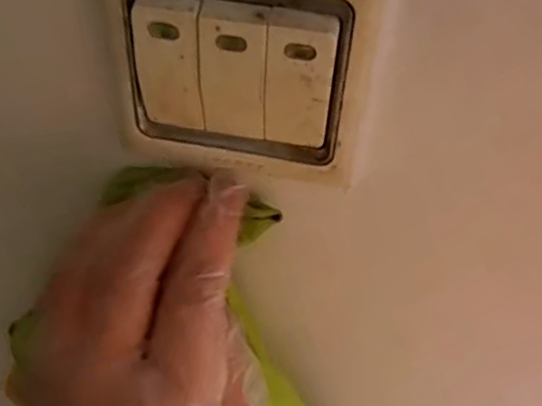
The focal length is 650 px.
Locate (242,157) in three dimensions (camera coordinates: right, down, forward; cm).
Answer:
(-1.0, -1.6, 22.1)

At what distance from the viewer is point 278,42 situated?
0.18 metres

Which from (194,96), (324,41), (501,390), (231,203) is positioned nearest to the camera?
(324,41)

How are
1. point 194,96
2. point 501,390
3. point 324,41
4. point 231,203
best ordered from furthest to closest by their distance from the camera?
point 501,390, point 231,203, point 194,96, point 324,41

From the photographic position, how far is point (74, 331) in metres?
0.21

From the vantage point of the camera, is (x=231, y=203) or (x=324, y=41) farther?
(x=231, y=203)

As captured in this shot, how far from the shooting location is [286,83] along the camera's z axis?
0.19m

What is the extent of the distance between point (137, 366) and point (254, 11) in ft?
0.38

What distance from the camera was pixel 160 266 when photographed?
213 mm

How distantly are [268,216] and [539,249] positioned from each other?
0.21 metres

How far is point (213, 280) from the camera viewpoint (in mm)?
216

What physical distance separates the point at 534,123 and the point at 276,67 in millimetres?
454

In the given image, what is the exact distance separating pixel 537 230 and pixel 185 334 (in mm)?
252

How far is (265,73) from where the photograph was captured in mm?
187

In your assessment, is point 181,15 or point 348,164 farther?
point 348,164

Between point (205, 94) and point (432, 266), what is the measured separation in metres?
0.25

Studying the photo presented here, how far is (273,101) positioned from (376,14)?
0.04m

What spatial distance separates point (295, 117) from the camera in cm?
19.9

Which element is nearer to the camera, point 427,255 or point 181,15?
point 181,15

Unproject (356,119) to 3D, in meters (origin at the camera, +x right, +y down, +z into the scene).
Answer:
(0.027, -0.026, 0.200)

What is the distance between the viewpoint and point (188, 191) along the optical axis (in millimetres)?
227

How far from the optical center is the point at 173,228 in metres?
0.22

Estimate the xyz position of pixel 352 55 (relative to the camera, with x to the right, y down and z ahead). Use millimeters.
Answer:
(23, -42, 184)
